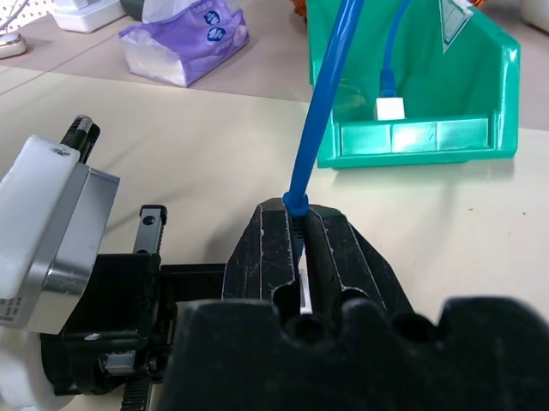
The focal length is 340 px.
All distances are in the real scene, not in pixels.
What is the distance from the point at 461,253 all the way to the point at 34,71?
508 millimetres

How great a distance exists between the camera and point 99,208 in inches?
4.18

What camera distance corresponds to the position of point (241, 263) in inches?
2.97

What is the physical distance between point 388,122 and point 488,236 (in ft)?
0.294

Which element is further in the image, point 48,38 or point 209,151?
point 48,38

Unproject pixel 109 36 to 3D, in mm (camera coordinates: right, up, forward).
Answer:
(-233, 245, 486)

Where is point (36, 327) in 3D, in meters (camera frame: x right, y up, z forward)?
(-0.066, -0.034, 0.094)

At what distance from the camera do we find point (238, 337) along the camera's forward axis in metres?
0.057

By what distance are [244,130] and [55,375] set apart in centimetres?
22.0

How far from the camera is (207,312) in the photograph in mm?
63

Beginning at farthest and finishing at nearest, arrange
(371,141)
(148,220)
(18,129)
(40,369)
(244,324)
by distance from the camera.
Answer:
(18,129) → (371,141) → (148,220) → (40,369) → (244,324)

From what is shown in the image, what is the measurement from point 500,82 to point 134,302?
0.226 meters

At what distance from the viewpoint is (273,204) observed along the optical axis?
10.5 centimetres

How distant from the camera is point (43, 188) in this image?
9.2cm

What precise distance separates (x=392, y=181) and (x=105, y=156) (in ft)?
0.759

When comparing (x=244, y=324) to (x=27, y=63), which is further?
(x=27, y=63)

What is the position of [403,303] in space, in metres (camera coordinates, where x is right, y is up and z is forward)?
(0.027, -0.020, 0.069)

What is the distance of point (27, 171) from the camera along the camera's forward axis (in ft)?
0.303

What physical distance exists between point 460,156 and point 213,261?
0.164 metres

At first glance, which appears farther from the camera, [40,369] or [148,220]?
[148,220]

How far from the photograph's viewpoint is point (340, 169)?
249 millimetres

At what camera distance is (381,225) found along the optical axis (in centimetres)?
21.2

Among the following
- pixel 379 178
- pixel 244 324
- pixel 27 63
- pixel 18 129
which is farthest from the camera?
pixel 27 63
